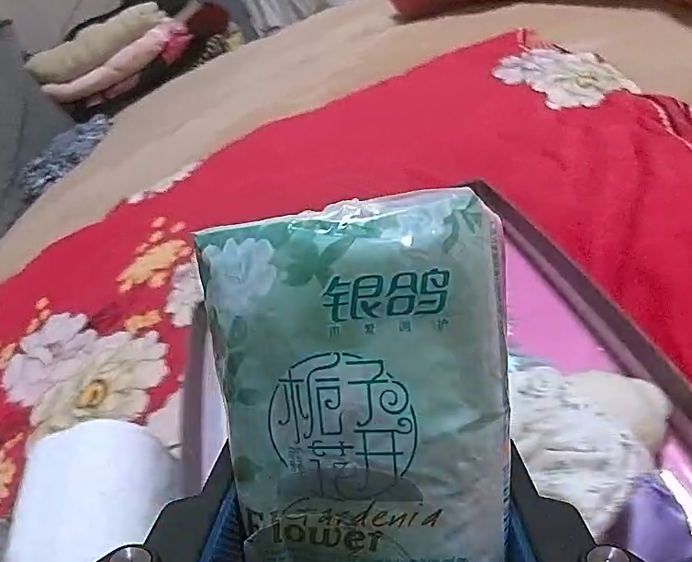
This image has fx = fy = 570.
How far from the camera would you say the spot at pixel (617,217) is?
33.1 cm
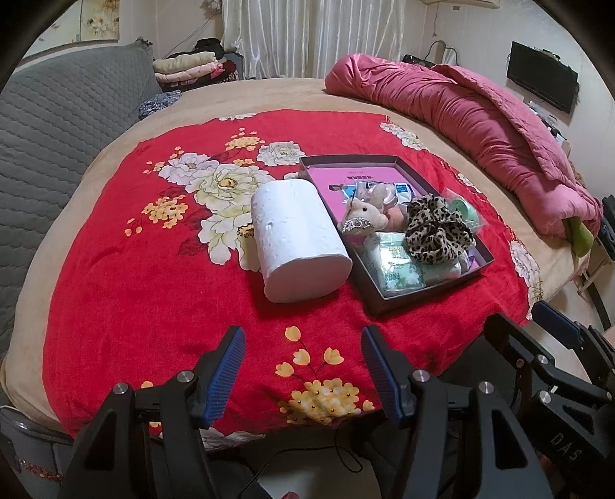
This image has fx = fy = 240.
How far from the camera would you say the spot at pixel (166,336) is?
22.0 cm
